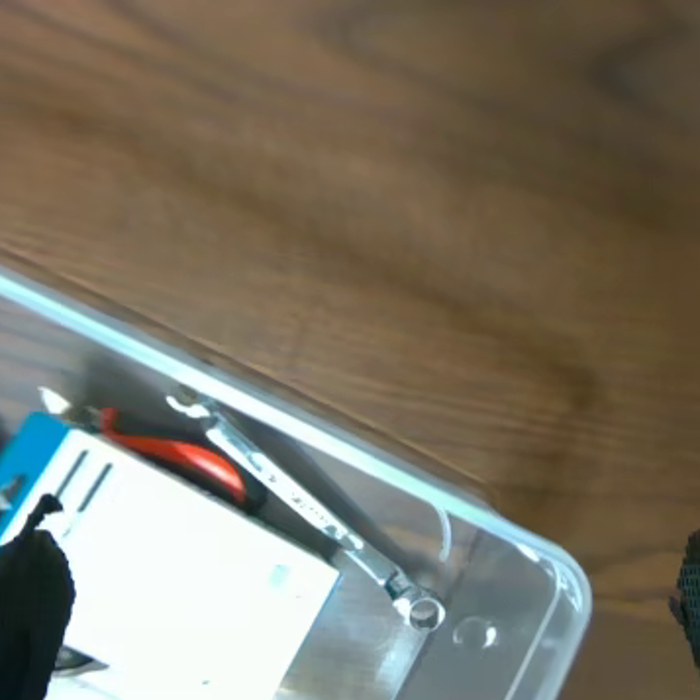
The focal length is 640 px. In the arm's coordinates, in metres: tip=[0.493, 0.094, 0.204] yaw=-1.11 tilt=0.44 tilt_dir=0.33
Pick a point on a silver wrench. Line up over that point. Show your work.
Silver wrench: at (416, 600)
Going straight down, the gripper lands at: (347, 458)
Gap right in the image ≈ 0.036 m
Gap up in the image ≈ -0.086 m
Image right, in the arm's axes = (cos(yaw), sin(yaw)) = (cos(-1.11), sin(-1.11)) = (0.445, -0.896)
Image up, in the arm's axes = (-sin(yaw), cos(yaw)) = (0.896, 0.445)
Move = gap right × image right + gap up × image up = 0.036 × (0.445, -0.896) + (-0.086) × (0.896, 0.445) = (-0.061, -0.071) m
Target = tip + move = (0.493, 0.094) + (-0.061, -0.071) = (0.432, 0.023) m
Distance to move = √((-0.061)² + (-0.071)²) = 0.094 m
Lined up before moving (within 0.02 m)? 0.094 ≥ 0.02, so no
